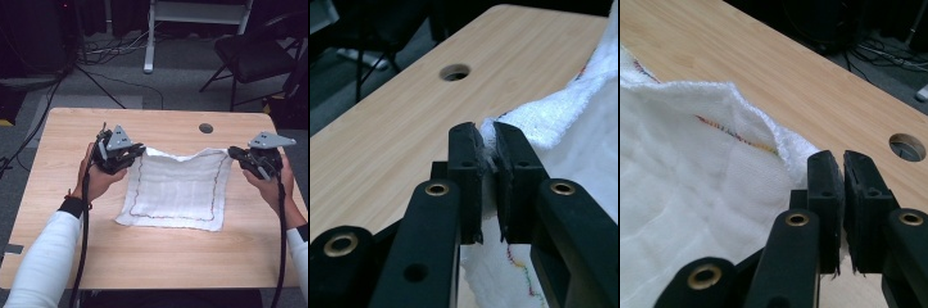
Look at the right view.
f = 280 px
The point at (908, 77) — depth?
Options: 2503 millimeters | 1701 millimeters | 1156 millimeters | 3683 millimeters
1701 millimeters
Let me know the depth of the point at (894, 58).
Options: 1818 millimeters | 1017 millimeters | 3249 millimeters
1818 millimeters
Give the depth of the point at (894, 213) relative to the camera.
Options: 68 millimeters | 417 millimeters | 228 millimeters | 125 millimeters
68 millimeters
